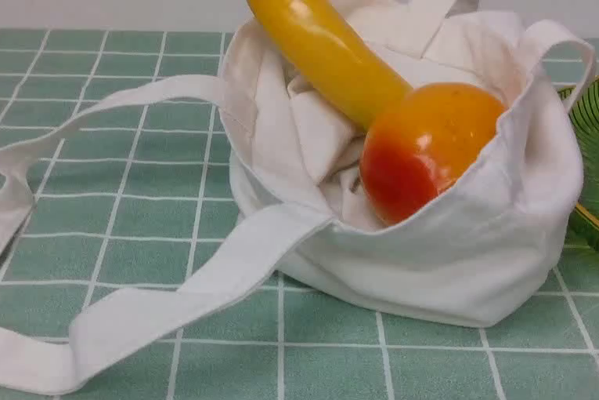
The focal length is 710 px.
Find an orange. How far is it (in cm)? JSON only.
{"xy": [431, 132], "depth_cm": 32.2}
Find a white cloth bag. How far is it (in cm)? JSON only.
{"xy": [452, 267], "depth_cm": 29.8}
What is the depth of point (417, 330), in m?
0.330
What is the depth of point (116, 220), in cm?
39.3
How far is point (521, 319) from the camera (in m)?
0.336
